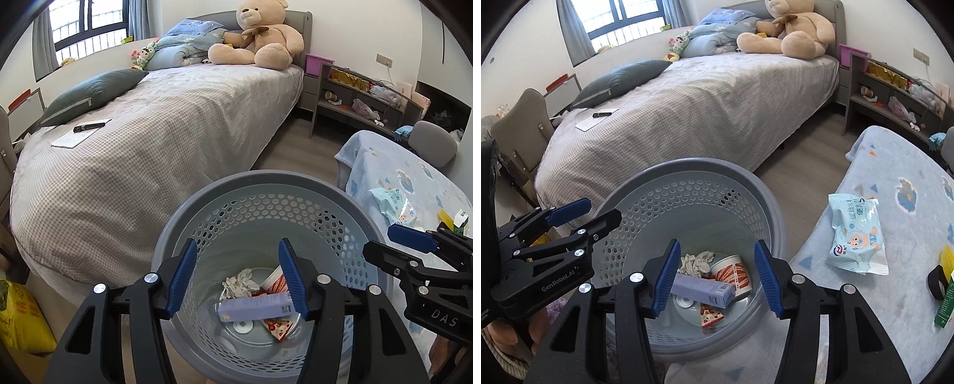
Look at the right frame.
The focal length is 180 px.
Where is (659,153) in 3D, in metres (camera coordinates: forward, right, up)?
(0.444, -0.150, 0.115)

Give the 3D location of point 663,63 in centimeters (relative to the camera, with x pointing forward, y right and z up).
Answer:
(68.3, -27.3, 66.3)

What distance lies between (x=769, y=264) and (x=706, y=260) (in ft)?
1.08

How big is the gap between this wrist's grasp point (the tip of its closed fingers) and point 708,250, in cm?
29.3

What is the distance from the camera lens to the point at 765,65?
1.811ft

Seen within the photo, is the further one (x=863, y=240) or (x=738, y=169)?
(x=738, y=169)

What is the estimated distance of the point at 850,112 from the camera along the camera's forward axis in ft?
2.89

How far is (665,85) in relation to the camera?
47.0 centimetres

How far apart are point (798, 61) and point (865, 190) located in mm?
840

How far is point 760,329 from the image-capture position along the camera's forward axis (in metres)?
0.13

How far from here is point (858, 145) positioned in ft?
1.21

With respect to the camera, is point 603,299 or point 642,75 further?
point 642,75

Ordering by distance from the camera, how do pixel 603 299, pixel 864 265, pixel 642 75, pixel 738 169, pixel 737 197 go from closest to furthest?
pixel 603 299 < pixel 864 265 < pixel 738 169 < pixel 737 197 < pixel 642 75

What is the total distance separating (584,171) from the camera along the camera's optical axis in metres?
0.34

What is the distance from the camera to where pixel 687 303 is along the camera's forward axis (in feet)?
1.17

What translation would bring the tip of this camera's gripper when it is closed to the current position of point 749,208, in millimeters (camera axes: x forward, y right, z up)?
(108, 41, 23)

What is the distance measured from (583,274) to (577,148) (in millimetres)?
388

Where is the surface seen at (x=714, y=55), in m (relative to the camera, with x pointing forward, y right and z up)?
(1.111, -0.031, 1.128)

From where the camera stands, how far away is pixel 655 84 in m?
0.54

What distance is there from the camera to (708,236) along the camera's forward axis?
1.204 feet

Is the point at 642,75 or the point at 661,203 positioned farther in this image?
the point at 642,75

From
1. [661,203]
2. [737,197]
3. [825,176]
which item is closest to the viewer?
[737,197]

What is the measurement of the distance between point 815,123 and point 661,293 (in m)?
1.40

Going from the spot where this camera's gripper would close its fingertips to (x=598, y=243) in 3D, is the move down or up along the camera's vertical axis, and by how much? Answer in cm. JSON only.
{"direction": "down", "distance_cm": 3.0}

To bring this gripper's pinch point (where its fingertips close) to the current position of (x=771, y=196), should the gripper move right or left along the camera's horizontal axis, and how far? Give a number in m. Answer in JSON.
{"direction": "right", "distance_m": 0.056}

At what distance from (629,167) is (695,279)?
0.987 ft

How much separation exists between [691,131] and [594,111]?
0.43 metres
